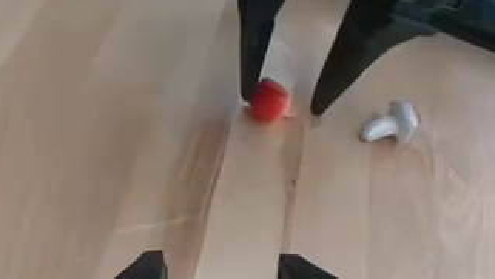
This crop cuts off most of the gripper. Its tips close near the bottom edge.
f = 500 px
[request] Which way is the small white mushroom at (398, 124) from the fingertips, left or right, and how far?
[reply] 5.2 in to the right, more or less.
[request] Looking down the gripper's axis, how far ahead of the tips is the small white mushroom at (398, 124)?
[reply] Roughly 8.8 in ahead of the tips.
